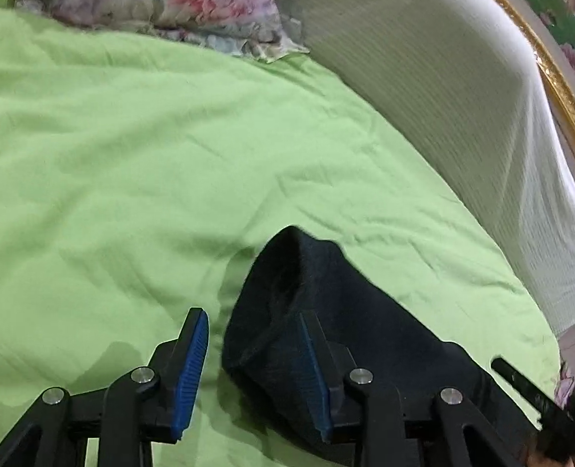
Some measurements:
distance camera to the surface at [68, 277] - 0.126m.
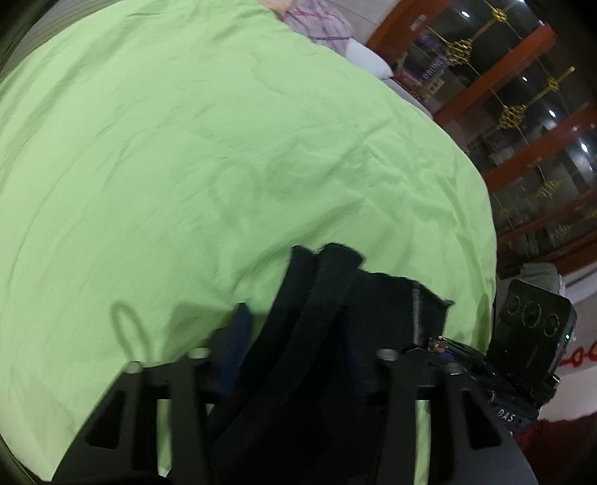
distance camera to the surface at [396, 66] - 1.253m.
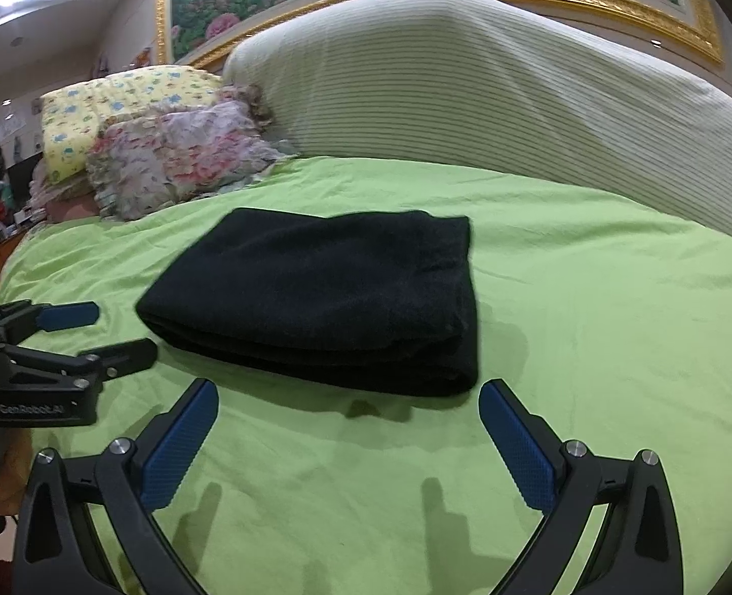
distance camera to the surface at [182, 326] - 0.178m.
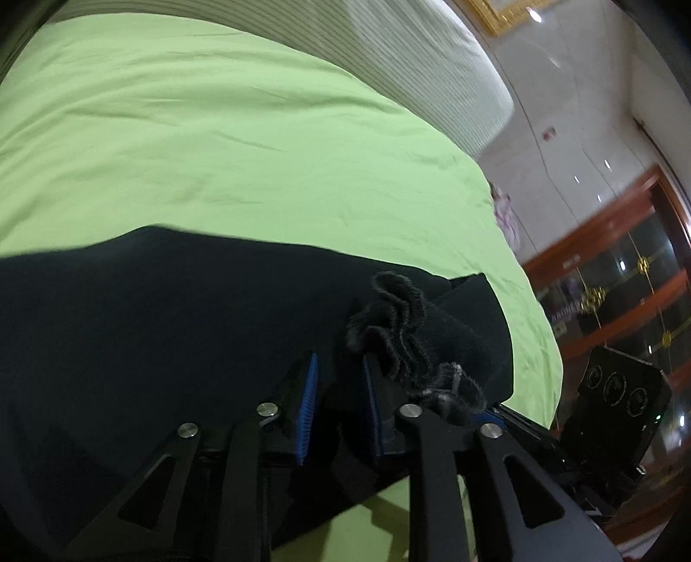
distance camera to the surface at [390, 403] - 0.082m.
